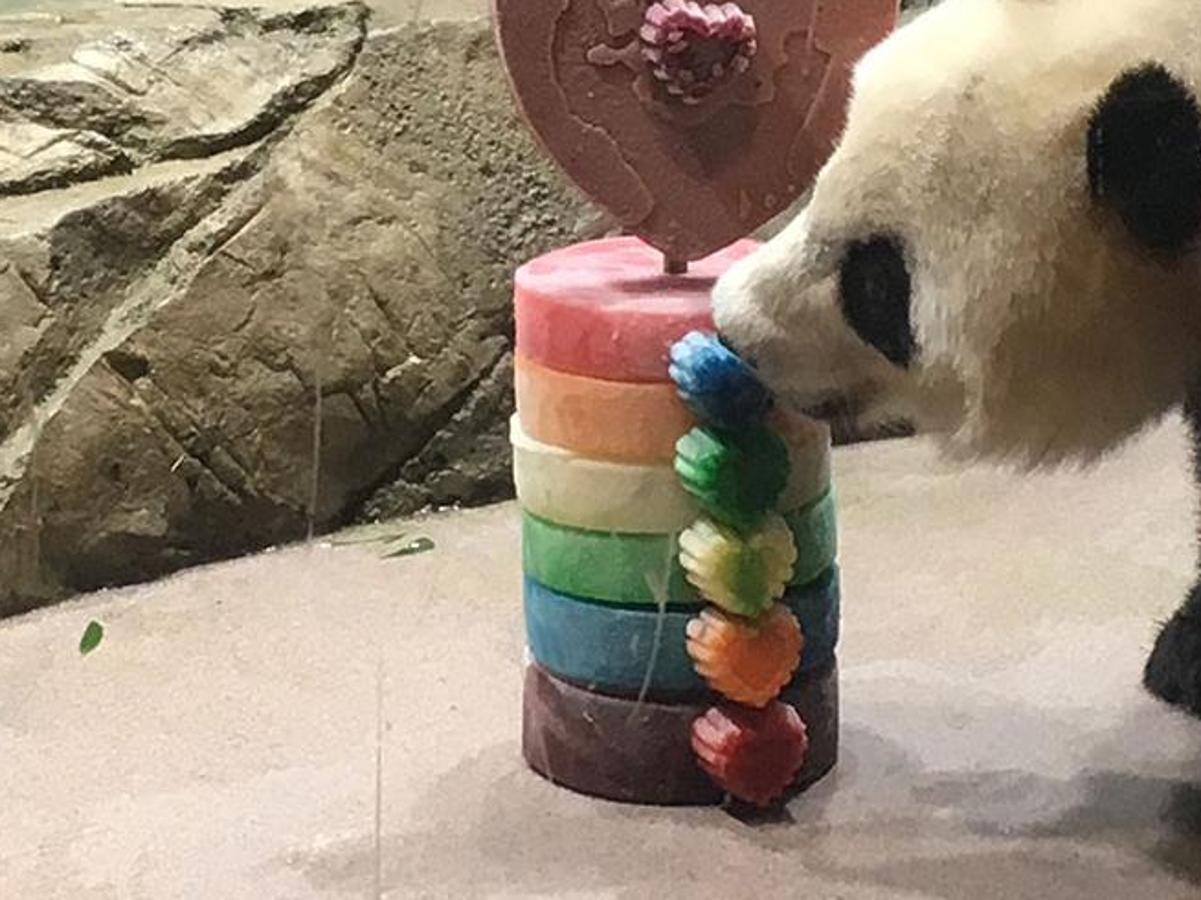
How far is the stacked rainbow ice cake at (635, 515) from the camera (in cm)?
184.6
